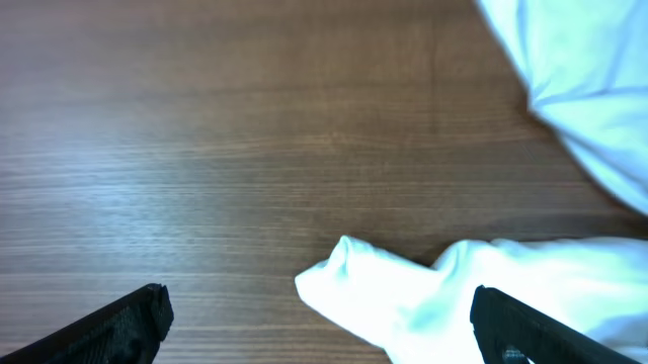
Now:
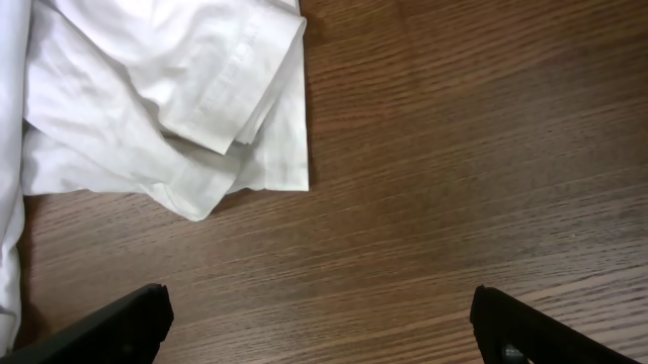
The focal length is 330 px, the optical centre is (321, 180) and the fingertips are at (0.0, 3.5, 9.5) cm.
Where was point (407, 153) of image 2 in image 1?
[417, 177]
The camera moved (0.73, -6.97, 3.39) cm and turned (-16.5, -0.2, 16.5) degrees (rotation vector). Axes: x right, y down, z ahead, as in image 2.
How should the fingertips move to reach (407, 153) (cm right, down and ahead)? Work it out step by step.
Same point in image 1: (417, 177)
Lens distortion: small
Without the rotation = (417, 177) rotated by (16.5, 0.2, -16.5) degrees = (405, 51)
Shift in y = 51 - 153 = -102 px
Pixels from centre = 51 - 180 = -129 px
Depth = (focal length * move down - pixels from centre * move ahead) / shift = (330 * (-6.97) - (-129) * 3.39) / (-102) = (-2300.1 - (-437.31)) / (-102) = -1862.79 / (-102) = 18.3 cm
Right of the camera = (x - centre x) * depth / focal length = (407 - 321) * 18.3 / 330 = 4.8 cm
Down from the camera = (y - centre y) * depth / focal length = (153 - 180) * 18.3 / 330 = -1.5 cm
Offset = (right, down, depth) - fingertips = (4.8, -1.5, 18.3) - (0.0, 3.5, 9.5) = (4.8, -5.0, 8.8) cm
Is that point where the fingertips would close? no
